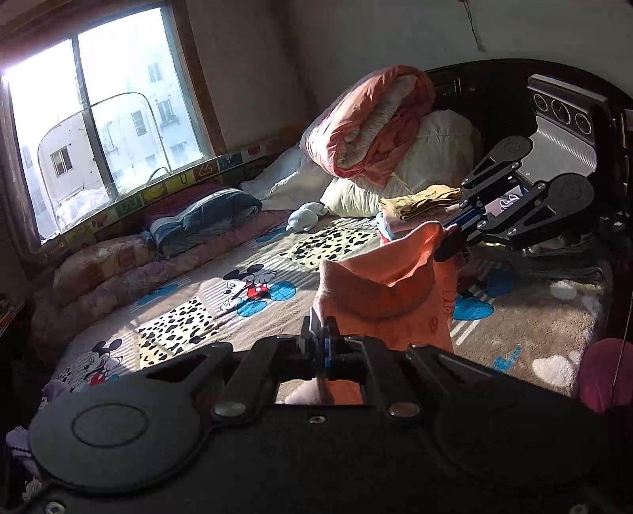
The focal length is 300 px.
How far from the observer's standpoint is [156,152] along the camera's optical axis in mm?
1518

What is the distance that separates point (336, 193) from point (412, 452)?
124.5 cm

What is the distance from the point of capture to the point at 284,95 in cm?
183.5

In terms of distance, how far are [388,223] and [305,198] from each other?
85.7 cm

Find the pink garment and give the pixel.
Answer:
(390, 301)

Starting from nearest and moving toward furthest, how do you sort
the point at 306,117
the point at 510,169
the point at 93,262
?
1. the point at 510,169
2. the point at 93,262
3. the point at 306,117

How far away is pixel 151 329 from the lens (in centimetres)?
84.1

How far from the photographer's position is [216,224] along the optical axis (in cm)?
132.7

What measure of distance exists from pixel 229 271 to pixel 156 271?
0.388 meters

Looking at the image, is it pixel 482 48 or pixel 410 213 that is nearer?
pixel 410 213

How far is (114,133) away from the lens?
1343mm

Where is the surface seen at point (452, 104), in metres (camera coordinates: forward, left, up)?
(1.111, -0.608, 0.675)

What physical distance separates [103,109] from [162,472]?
1978 mm

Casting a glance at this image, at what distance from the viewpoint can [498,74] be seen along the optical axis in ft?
2.816

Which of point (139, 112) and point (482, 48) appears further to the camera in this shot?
point (139, 112)

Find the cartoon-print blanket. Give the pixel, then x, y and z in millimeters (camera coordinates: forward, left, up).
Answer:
(222,312), at (808, 276, -170)

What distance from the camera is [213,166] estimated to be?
1653mm

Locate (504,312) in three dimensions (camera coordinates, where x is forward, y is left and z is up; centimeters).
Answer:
(49.7, -37.3, -11.7)

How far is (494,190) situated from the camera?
22.3 cm
